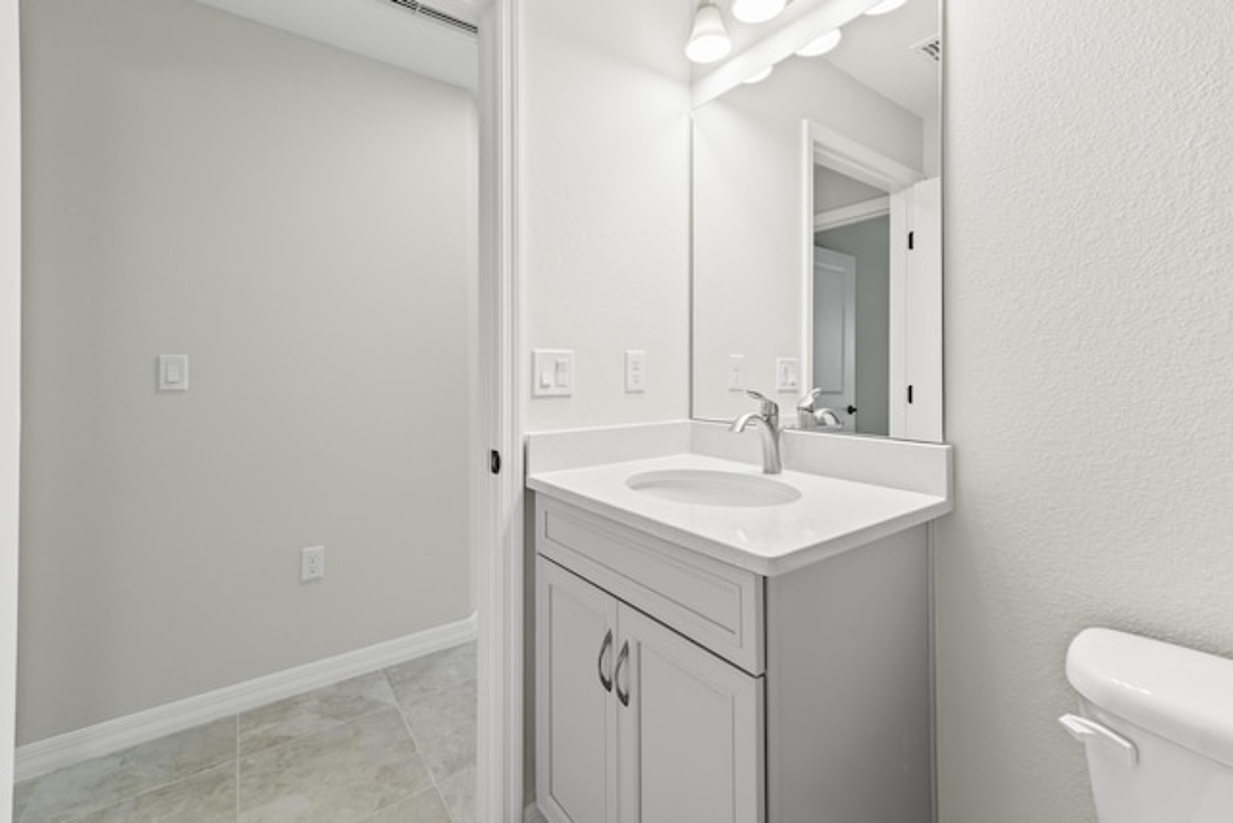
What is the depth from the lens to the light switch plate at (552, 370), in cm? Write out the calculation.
Edges: (550, 349), (550, 397)
Actual span across the line of sight ≈ 11.9 cm
Apparent span = 397 - 349 = 48 px
Focal length ≈ 560 px
Depth = focal length * actual span / apparent span = 560 * 11.9 / 48 = 138.8 cm
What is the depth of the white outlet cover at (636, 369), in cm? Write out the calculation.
Edges: (635, 350), (635, 393)
Actual span across the line of sight ≈ 11.8 cm
Apparent span = 393 - 350 = 43 px
Depth = focal length * actual span / apparent span = 560 * 11.8 / 43 = 153.7 cm
